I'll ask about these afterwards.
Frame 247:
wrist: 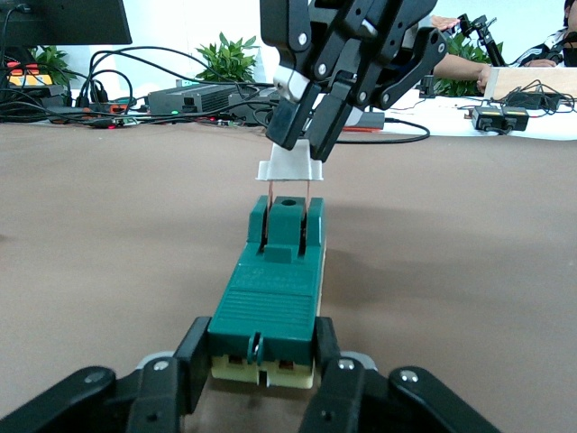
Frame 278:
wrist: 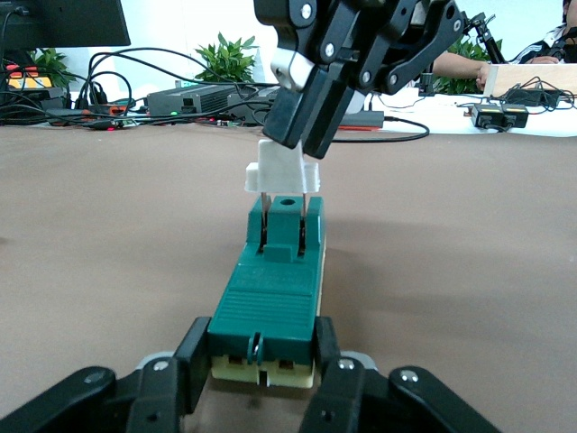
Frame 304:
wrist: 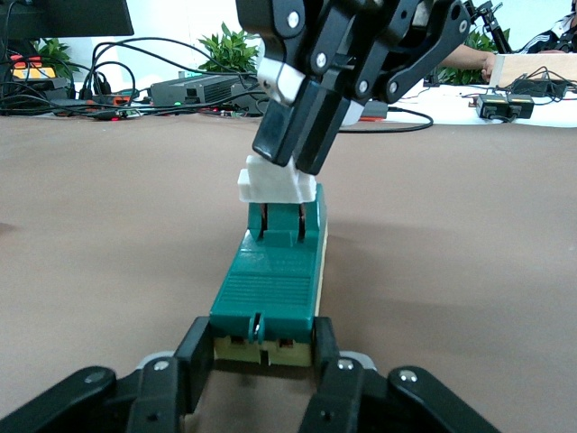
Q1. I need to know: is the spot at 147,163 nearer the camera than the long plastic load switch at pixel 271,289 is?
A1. no

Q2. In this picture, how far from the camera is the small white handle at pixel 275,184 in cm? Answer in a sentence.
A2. Looking through the camera, the small white handle at pixel 275,184 is about 17.5 cm away.

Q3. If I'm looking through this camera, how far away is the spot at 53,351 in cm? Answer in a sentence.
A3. Seen from the camera, the spot at 53,351 lies at a depth of 16.6 cm.

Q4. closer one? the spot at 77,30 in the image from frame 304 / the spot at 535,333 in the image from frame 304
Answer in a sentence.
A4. Looking at the spot at 77,30 in the image from frame 304 and the spot at 535,333 in the image from frame 304, the camera sits closer to the spot at 535,333 in the image from frame 304.

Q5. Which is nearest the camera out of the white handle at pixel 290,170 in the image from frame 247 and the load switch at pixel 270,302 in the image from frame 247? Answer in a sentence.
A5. In the comparison between the white handle at pixel 290,170 in the image from frame 247 and the load switch at pixel 270,302 in the image from frame 247, the closer to the camera is the load switch.

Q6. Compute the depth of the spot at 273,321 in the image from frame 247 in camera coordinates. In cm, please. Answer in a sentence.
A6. Measured from the camera, the spot at 273,321 in the image from frame 247 is 14.6 cm away.

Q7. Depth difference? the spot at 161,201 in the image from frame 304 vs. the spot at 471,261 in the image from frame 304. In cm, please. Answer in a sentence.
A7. Behind the spot at 471,261 in the image from frame 304, at a greater camera distance, sits the spot at 161,201 in the image from frame 304, by 9.3 cm.

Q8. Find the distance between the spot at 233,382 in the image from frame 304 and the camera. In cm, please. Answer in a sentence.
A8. In camera coordinates, the spot at 233,382 in the image from frame 304 has a depth of 14.9 cm.

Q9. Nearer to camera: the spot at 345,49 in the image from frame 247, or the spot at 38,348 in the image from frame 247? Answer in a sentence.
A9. In the comparison between the spot at 345,49 in the image from frame 247 and the spot at 38,348 in the image from frame 247, the closer to the camera is the spot at 38,348 in the image from frame 247.

